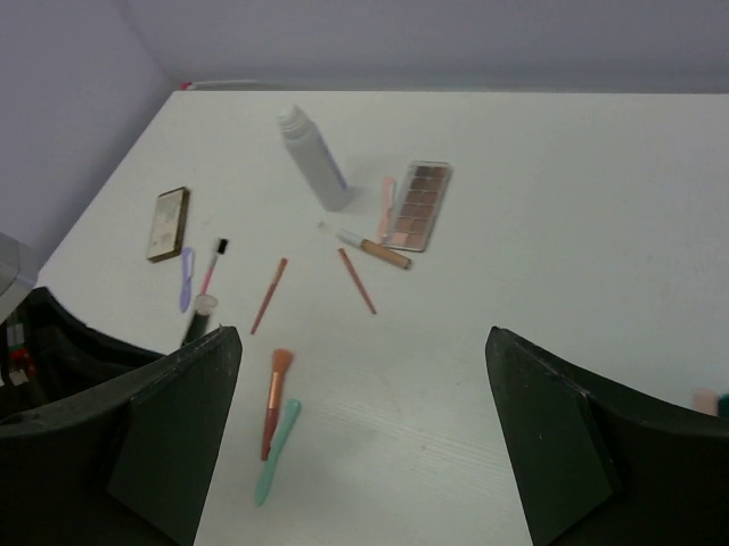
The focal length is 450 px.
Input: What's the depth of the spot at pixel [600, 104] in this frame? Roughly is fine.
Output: 55 centimetres
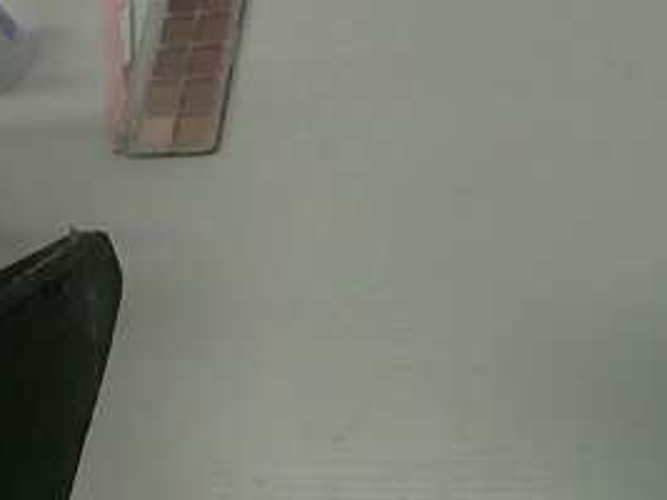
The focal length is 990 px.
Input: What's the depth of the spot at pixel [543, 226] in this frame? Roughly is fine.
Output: 43 centimetres
